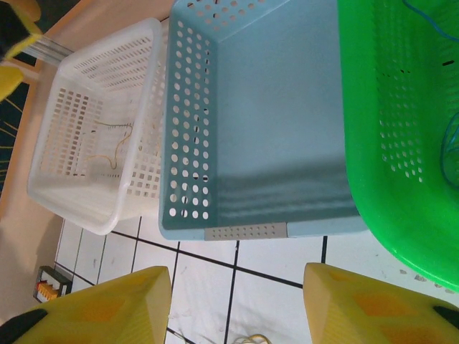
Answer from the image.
How far apart are the jaw tips and the blue basket at (x=272, y=122) in inches? Roughly is fine.
10
In this wrist-cam shot, is the green basket at (x=387, y=143) on the left or the right side of the fingers?
right
How far forward along the gripper's axis does the green basket at (x=387, y=143) sit relative to the gripper's fingertips in inches? Roughly is fine.
4
